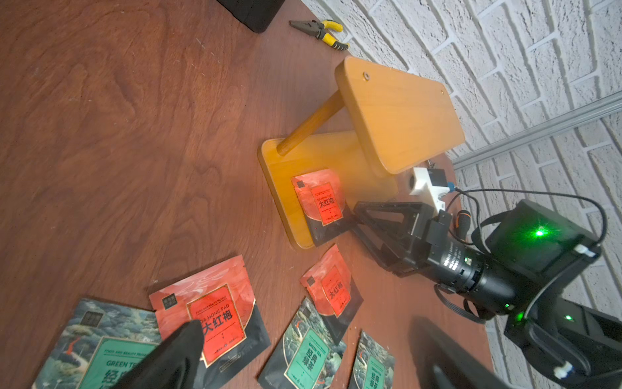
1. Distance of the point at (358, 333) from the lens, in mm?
I'd estimate 302 millimetres.
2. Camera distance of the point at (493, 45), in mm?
Somewhere near 518 millimetres.
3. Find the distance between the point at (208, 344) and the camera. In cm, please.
Roughly 18.5 centimetres.
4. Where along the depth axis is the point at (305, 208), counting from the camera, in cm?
The depth is 28.5 centimetres.
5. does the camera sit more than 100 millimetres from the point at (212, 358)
Yes.
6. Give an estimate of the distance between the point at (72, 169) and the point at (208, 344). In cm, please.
Looks like 16.8 centimetres.
